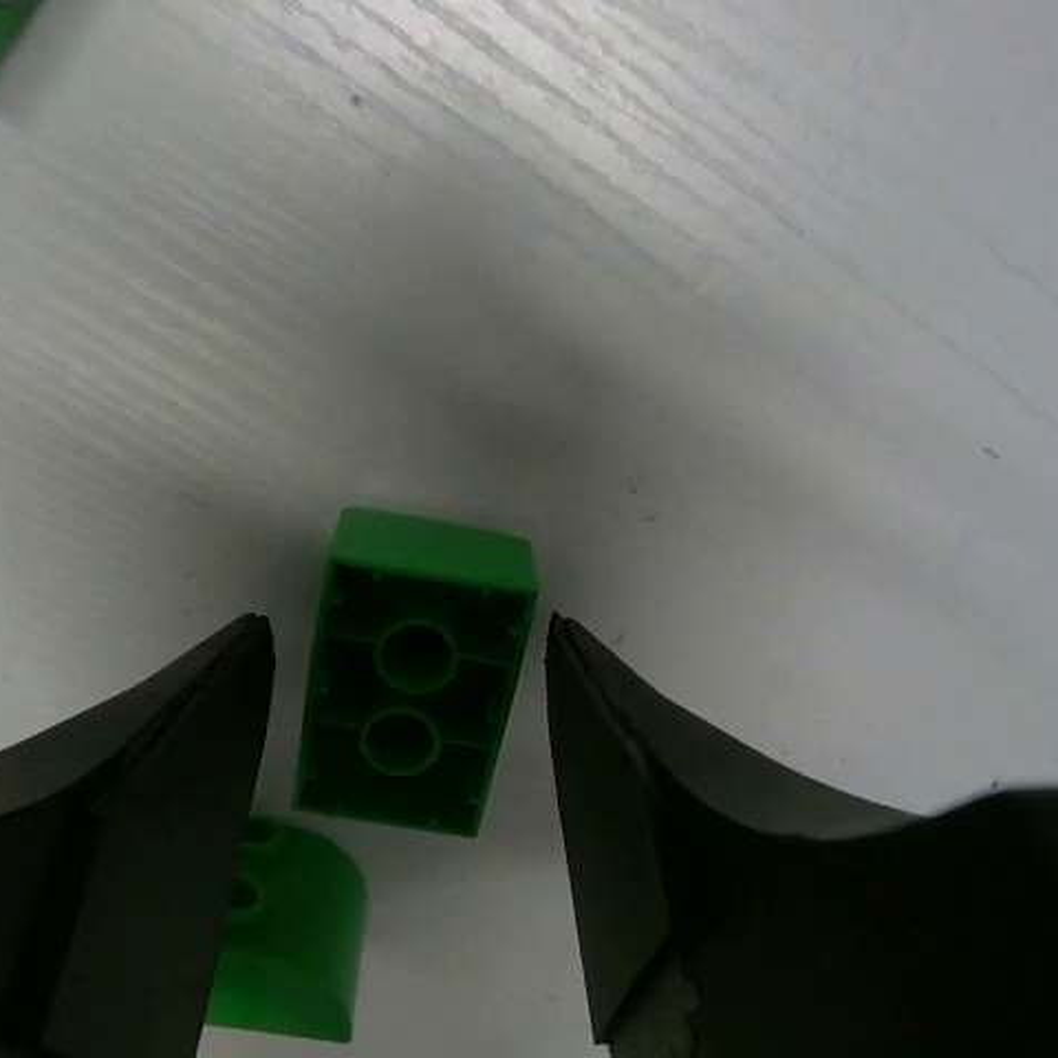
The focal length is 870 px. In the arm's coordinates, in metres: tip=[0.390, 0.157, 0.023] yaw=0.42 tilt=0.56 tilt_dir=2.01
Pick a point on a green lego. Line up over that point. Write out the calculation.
Green lego: pixel (426, 600)
Where the gripper would land: (407, 638)
Error right in the picture ~ 0.004 m
Error up in the picture ~ 0.011 m
Picture right, in the arm's axes = (cos(yaw), sin(yaw)) = (cos(0.42), sin(0.42)) = (0.913, 0.408)
Picture up, in the arm's axes = (-sin(yaw), cos(yaw)) = (-0.408, 0.913)
Move = error right * picture right + error up * picture up = 0.004 * (0.913, 0.408) + 0.011 * (-0.408, 0.913) = (-0.001, 0.012) m
Target = tip + move = (0.390, 0.157) + (-0.001, 0.012) = (0.389, 0.169) m
Distance to move = sqrt((-0.001)**2 + 0.012**2) = 0.012 m
Already lined up (within 0.02 m)? 0.012 < 0.02, so yes
